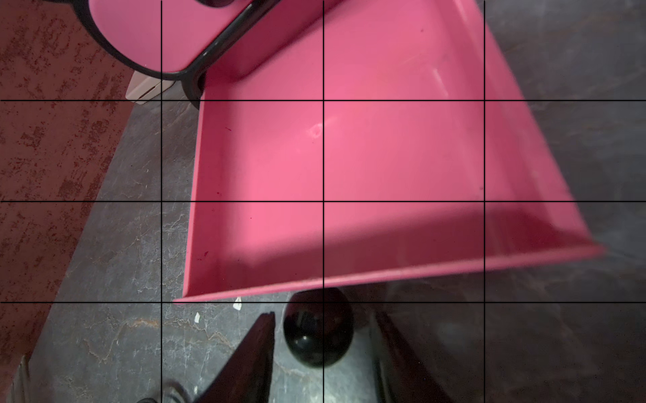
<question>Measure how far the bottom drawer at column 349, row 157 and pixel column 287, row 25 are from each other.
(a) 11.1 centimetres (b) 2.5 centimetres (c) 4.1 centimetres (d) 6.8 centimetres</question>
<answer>a</answer>
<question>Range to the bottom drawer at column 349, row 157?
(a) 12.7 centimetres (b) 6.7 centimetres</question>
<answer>a</answer>
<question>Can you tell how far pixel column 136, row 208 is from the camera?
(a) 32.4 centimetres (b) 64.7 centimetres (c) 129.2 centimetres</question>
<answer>a</answer>
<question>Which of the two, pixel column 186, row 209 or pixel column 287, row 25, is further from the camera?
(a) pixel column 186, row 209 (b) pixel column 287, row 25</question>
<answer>a</answer>
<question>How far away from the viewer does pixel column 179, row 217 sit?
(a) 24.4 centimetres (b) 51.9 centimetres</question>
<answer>a</answer>
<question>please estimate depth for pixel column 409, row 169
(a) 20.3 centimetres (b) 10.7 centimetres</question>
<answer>b</answer>
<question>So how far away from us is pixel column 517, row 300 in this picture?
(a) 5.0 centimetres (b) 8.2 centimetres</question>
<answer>b</answer>
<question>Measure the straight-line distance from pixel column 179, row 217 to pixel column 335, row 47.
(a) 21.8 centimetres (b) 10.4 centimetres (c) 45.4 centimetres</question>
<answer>a</answer>
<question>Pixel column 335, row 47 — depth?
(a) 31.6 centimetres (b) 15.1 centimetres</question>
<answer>b</answer>
